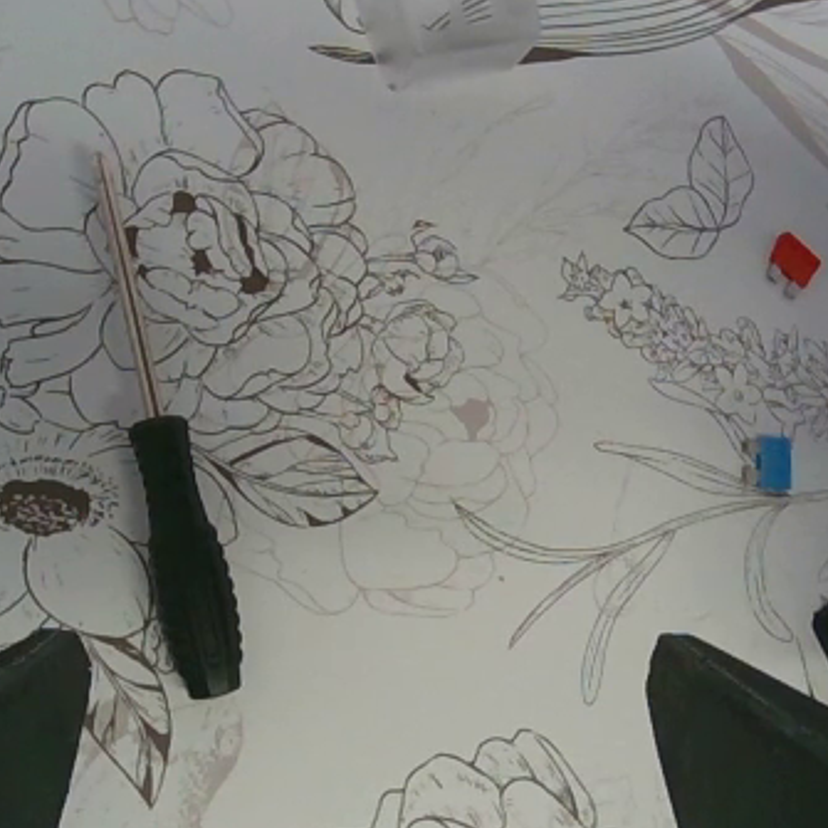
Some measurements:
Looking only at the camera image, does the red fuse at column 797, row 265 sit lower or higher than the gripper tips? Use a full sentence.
In the camera image, the red fuse at column 797, row 265 appears higher than the gripper tips.

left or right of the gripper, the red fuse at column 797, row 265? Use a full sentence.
In the photo, the red fuse at column 797, row 265 is found to the right of the gripper.

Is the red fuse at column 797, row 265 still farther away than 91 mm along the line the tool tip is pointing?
yep

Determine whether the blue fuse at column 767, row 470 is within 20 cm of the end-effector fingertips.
nope

